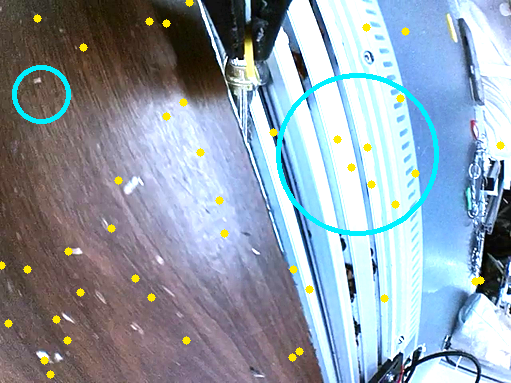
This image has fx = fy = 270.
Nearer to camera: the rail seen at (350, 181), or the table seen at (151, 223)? the table
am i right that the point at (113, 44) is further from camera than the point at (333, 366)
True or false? false
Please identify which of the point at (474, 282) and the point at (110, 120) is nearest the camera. the point at (110, 120)
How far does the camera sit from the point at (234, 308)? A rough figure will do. approximately 12 centimeters
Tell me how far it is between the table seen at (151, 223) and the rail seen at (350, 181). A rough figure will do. approximately 12 centimeters
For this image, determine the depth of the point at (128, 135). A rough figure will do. approximately 9 centimeters
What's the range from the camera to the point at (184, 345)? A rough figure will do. approximately 11 centimeters
